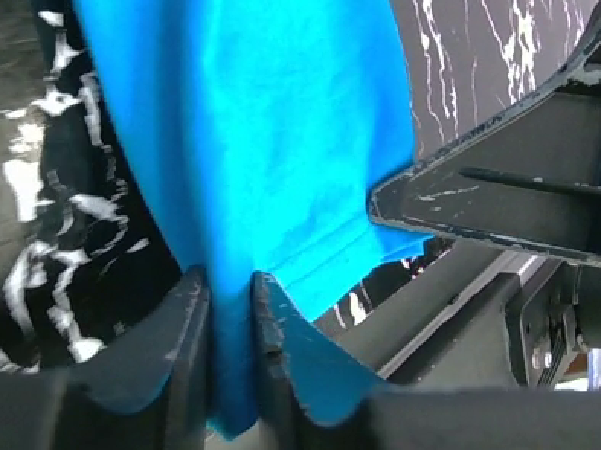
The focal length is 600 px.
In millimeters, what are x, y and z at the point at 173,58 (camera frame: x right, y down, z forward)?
(-33, -44, 152)

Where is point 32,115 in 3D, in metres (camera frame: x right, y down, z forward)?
(-0.063, -0.026, 0.135)

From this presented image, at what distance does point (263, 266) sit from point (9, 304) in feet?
0.239

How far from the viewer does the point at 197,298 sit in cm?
12.0

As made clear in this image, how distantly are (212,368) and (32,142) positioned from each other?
6.8cm

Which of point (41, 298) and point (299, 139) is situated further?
point (299, 139)

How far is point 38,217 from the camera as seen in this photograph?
13.6 cm

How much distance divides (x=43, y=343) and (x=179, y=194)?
1.95 inches

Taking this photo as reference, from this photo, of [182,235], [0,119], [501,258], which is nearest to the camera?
[0,119]

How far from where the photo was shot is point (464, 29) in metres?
0.324

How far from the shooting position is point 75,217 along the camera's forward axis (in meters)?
0.143

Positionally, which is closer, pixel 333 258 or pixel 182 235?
pixel 182 235

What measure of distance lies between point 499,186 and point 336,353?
14.3cm

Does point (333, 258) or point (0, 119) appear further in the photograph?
point (333, 258)

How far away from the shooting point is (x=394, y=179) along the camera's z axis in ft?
0.734

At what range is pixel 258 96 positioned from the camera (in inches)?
7.14

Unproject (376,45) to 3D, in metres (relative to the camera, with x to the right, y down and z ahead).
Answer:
(0.028, -0.068, 0.226)

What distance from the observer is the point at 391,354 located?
0.947 feet

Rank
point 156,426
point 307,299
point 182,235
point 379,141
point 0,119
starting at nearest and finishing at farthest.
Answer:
point 156,426 < point 0,119 < point 182,235 < point 307,299 < point 379,141

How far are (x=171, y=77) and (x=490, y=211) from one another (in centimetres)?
12.5

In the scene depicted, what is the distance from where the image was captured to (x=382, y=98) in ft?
0.751

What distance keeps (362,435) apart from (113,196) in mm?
129

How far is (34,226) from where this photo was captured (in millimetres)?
135
